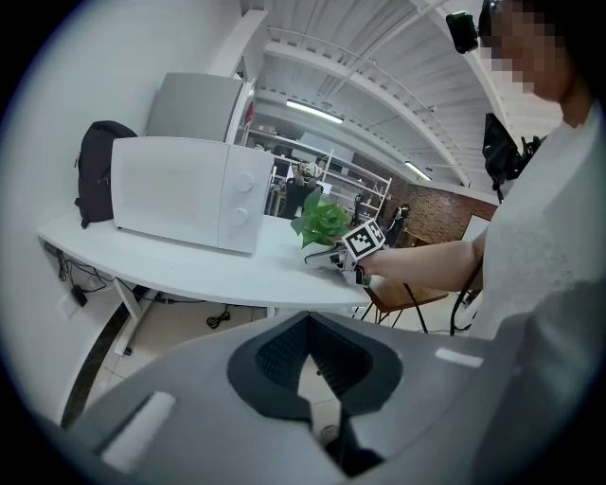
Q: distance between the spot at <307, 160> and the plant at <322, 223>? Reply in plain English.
That's roughly 3.61 m.
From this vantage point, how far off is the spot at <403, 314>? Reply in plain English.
The depth is 1.48 m.
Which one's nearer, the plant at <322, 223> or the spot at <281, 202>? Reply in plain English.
Going with the plant at <322, 223>.
